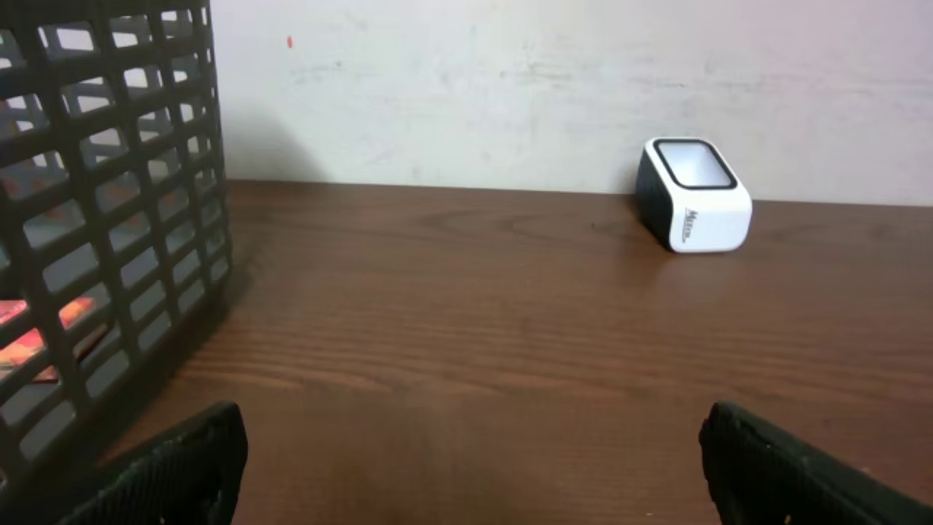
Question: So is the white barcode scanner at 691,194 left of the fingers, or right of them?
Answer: right

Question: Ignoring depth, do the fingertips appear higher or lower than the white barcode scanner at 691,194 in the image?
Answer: lower

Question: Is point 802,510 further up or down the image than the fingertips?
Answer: down

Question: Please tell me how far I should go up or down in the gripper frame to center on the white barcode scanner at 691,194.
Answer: 7.2cm down

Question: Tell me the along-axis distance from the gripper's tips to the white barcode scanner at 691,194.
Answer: about 37.9cm

